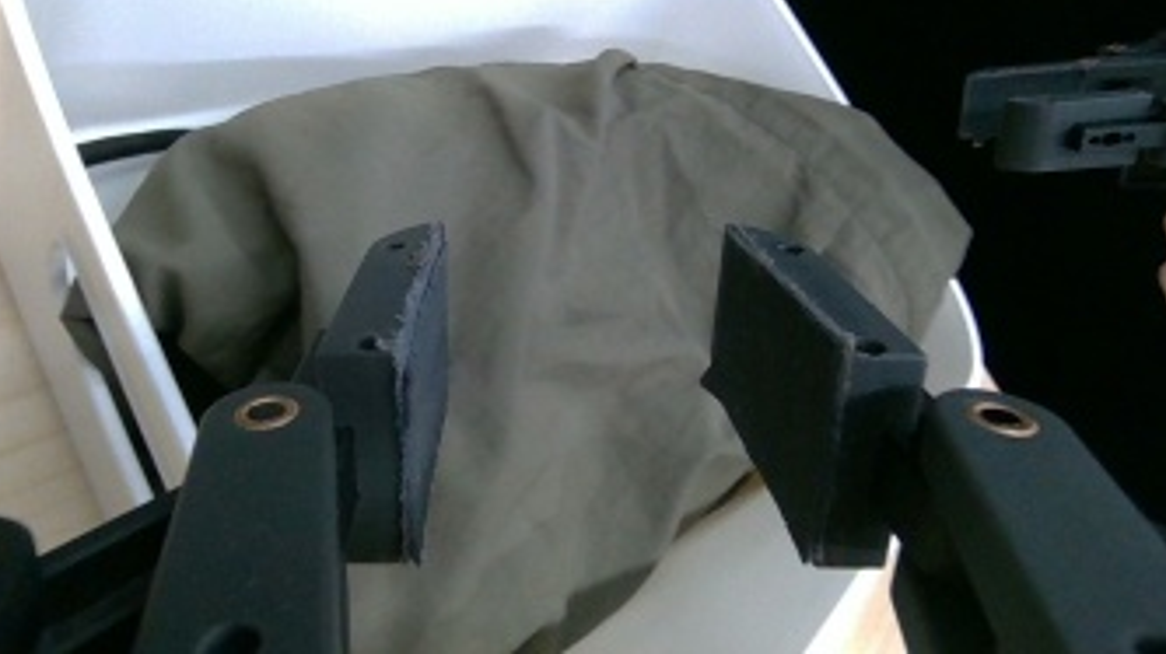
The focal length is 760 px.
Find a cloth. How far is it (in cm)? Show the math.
Location: (583, 166)
Edges: (429, 70), (703, 505)
Size in the image = √((703 − 429)² + (505 − 70)²) = 514 px
Real size ≈ 15.4 cm
Distance from the camera = focal length × real size / size in the image = 760 × 15.4 / 514 = 22.8 cm
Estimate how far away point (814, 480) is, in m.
0.078
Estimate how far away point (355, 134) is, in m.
0.182
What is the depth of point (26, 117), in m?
0.120
